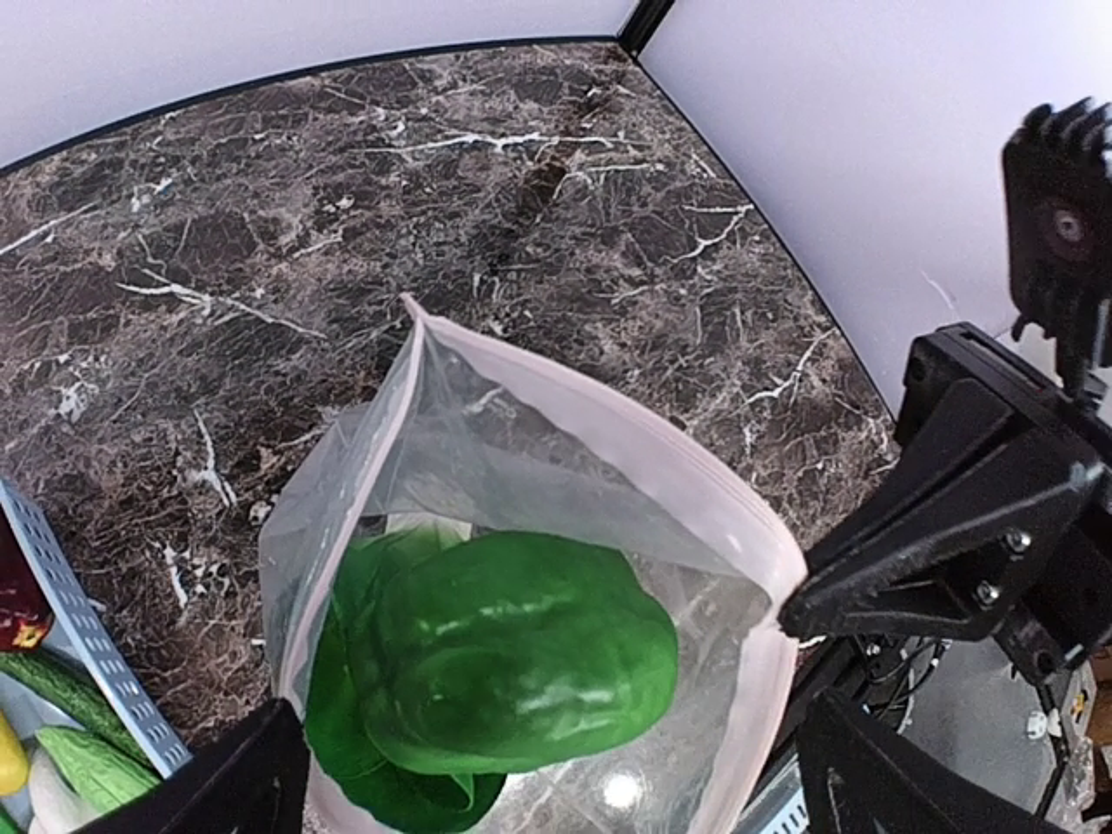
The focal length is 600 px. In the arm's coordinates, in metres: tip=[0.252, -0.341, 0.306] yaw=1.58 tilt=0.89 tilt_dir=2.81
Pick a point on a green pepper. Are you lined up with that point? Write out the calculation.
Green pepper: pixel (515, 652)
Where the gripper would land if it went straight down: (484, 714)
Error right in the image ≈ 0.007 m
Error up in the image ≈ 0.015 m
Image right, in the arm's axes = (cos(yaw), sin(yaw)) = (cos(1.58), sin(1.58)) = (-0.009, 1.000)
Image up, in the arm's axes = (-sin(yaw), cos(yaw)) = (-1.000, -0.009)
Move = error right × image right + error up × image up = 0.007 × (-0.009, 1.000) + 0.015 × (-1.000, -0.009) = (-0.015, 0.007) m
Goal = tip + move = (0.252, -0.341) + (-0.015, 0.007) = (0.237, -0.334) m
Length of the move = √((-0.015)² + 0.007²) = 0.017 m
Lined up (within 0.02 m)? 0.017 < 0.02, so yes
